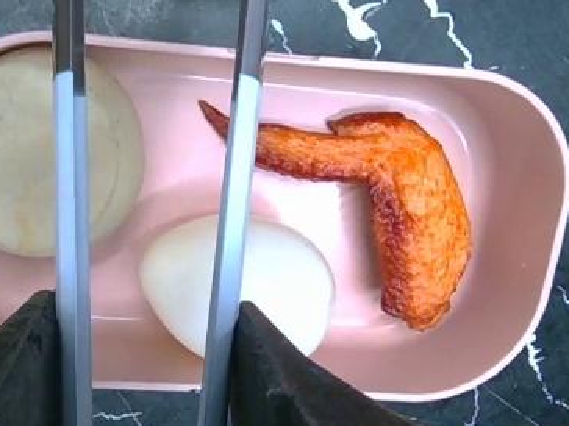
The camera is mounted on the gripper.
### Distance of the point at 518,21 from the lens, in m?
The point at 518,21 sits about 0.247 meters away.

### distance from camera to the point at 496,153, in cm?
I'd estimate 23.3 centimeters.

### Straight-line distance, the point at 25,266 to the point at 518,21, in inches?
7.3 inches

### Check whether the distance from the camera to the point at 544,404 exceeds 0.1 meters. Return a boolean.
True

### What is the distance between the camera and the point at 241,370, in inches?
Around 4.4 inches.

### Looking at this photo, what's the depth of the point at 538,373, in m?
Close to 0.282 meters.

